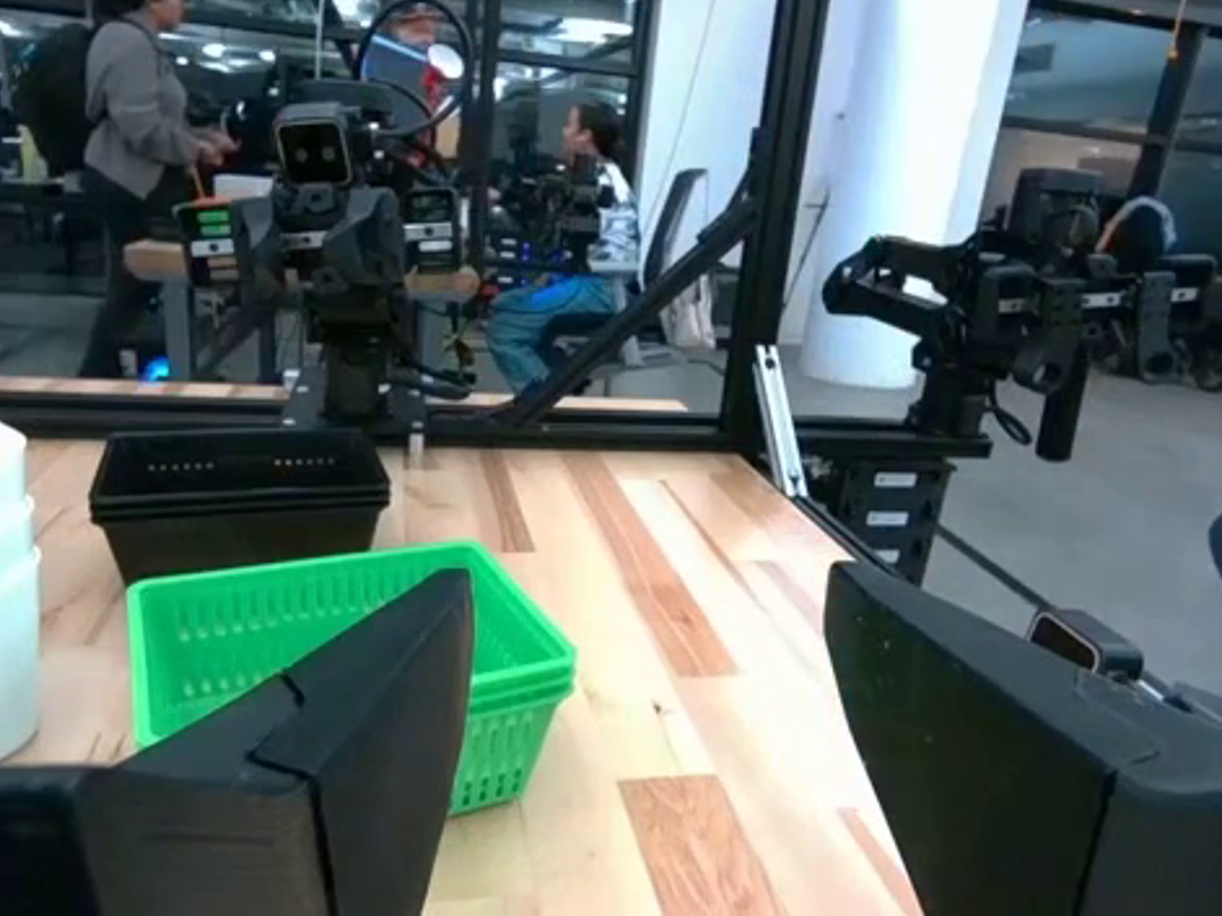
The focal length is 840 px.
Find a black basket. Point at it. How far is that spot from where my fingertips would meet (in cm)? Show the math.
Where the fingertips would meet: pixel (648, 604), depth ~ 11.0 cm
Black basket: pixel (227, 499), depth ~ 46.7 cm
Forward = object depth - fingertip depth = 46.7 - 11.0 = 35.7 cm
Right of the fingertips ~ -20.2 cm
Down from the fingertips ~ 0.4 cm
Straight-line distance = sqrt(forward**2 + right**2 + down**2) = sqrt(35.7**2 + (-20.2)**2 + 0.4**2) = 41.0 cm
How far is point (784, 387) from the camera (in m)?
0.83
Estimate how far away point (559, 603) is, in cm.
51.7
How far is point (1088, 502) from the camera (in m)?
3.35
